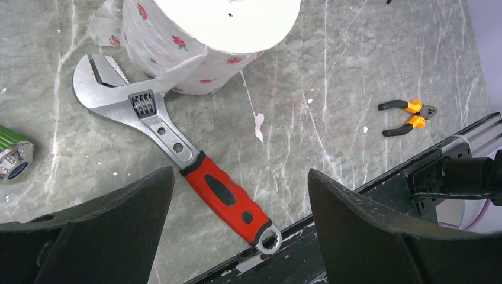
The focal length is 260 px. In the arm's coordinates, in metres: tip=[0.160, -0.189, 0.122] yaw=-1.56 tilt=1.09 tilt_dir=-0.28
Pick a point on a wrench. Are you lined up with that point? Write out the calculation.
Wrench: at (129, 103)
Going straight down, the gripper lands at: (191, 174)
Gap right in the picture ≈ -0.056 m
Gap up in the picture ≈ 0.059 m
Picture right, in the arm's axes = (cos(yaw), sin(yaw)) = (cos(-1.56), sin(-1.56)) = (0.011, -1.000)
Picture up, in the arm's axes = (-sin(yaw), cos(yaw)) = (1.000, 0.011)
Move = gap right · picture right + gap up · picture up = -0.056 · (0.011, -1.000) + 0.059 · (1.000, 0.011) = (0.058, 0.057) m
Goal = tip + move = (0.160, -0.189) + (0.058, 0.057) = (0.218, -0.132) m
Distance to move = √(0.058² + 0.057²) = 0.081 m
Lined up (within 0.02 m)? 0.081 ≥ 0.02, so no
